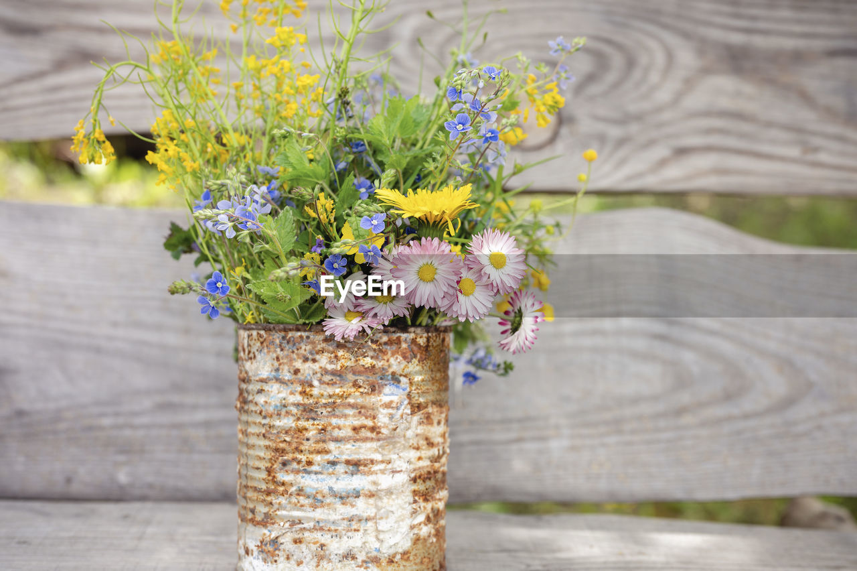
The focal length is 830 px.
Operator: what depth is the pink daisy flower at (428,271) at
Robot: 37.8 cm
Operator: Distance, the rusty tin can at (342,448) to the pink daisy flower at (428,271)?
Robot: 9.6 cm
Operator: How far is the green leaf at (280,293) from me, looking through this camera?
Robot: 37.9 cm
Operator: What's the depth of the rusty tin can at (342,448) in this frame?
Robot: 39.8 cm
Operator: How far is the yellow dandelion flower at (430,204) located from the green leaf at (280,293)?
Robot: 8.0 cm
